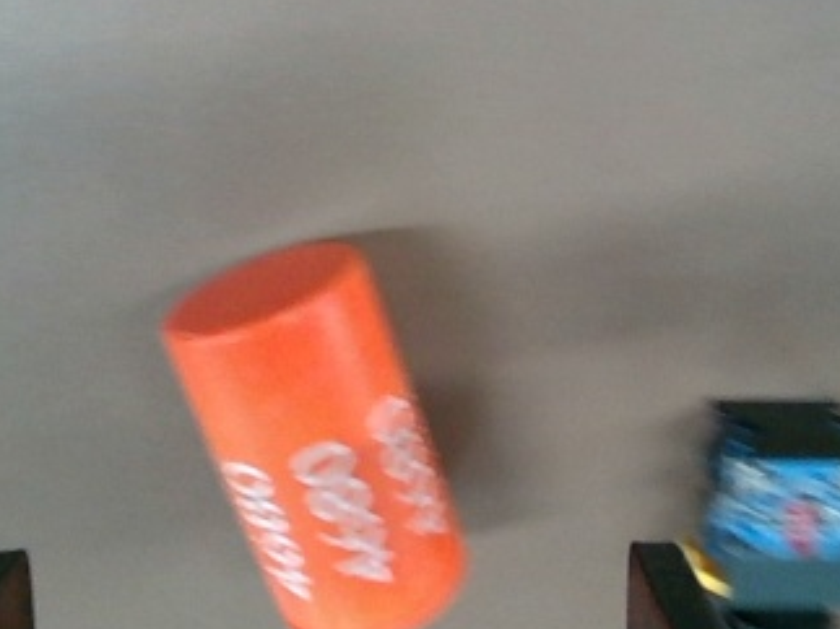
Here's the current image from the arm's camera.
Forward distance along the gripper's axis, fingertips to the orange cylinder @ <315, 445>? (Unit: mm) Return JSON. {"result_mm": 47}
